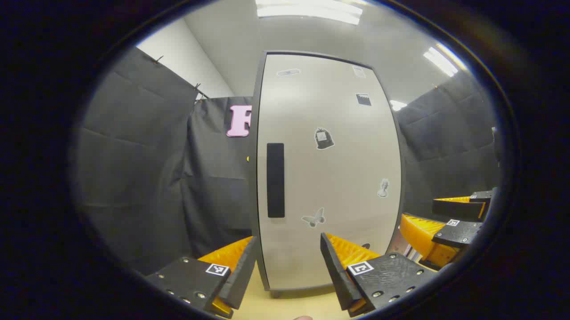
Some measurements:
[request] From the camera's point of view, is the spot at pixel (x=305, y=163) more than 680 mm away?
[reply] No.
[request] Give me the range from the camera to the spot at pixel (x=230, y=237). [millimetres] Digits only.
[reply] 830
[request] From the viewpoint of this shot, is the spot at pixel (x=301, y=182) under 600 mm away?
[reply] Yes.
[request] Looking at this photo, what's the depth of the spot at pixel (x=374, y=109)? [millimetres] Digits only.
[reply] 291
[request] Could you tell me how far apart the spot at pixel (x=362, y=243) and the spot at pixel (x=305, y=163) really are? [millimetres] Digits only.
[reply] 269
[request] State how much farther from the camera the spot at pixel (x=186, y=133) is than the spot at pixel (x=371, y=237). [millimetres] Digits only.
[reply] 653
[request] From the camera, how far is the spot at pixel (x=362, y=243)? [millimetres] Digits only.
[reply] 256
